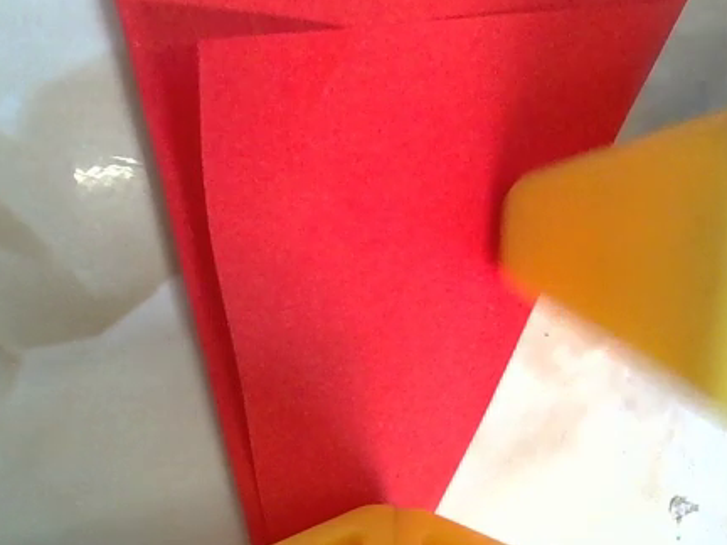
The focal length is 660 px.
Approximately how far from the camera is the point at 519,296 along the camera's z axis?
102mm

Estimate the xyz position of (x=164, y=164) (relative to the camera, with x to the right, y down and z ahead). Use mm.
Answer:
(-21, -11, 71)

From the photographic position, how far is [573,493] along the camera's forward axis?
4.56 inches

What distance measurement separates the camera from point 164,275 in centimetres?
7.3

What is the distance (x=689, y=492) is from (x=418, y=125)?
0.10 metres

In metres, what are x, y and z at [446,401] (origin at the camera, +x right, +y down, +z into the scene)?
(0.012, 0.019, 0.097)

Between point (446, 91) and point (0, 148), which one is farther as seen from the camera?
point (446, 91)

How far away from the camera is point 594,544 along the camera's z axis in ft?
0.40

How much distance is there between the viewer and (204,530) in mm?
79

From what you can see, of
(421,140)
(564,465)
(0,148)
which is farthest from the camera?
(564,465)

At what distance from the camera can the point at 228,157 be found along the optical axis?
0.246ft

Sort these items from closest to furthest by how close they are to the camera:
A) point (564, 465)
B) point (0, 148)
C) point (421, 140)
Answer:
point (0, 148) < point (421, 140) < point (564, 465)

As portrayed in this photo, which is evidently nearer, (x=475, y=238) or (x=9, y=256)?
(x=9, y=256)

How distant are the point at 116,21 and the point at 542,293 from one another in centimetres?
6.0

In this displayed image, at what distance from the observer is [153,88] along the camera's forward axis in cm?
7.0

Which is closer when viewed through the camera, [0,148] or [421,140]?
[0,148]

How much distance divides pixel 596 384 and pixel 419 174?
0.05 m

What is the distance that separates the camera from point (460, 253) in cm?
9.5

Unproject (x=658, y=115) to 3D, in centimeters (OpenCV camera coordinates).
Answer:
(5.2, -2.8, 11.6)

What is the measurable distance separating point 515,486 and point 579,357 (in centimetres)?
2.5

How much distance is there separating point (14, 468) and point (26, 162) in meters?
0.03

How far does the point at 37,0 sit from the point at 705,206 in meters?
0.07

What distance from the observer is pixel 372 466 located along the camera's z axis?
0.09 metres
